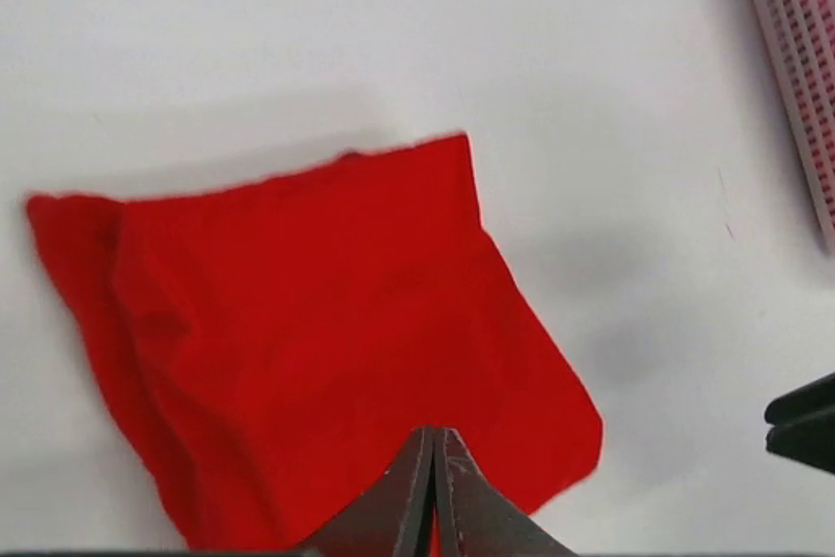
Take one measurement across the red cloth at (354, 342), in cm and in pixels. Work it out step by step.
Real size ≈ 21.3 cm
Edge pixels: (100, 380), (534, 316)
Apparent size = √((534 − 100)² + (380 − 316)²) = 439 px
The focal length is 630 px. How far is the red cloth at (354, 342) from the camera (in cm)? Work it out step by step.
Distance from the camera = focal length × real size ÷ apparent size = 630 × 21.3 ÷ 439 = 30.6 cm
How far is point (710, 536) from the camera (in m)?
0.398
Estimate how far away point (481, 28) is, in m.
0.382
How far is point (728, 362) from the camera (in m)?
0.443
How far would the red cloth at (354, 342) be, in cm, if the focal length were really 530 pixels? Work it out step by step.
Distance from the camera = focal length × real size ÷ apparent size = 530 × 21.3 ÷ 439 = 25.7 cm
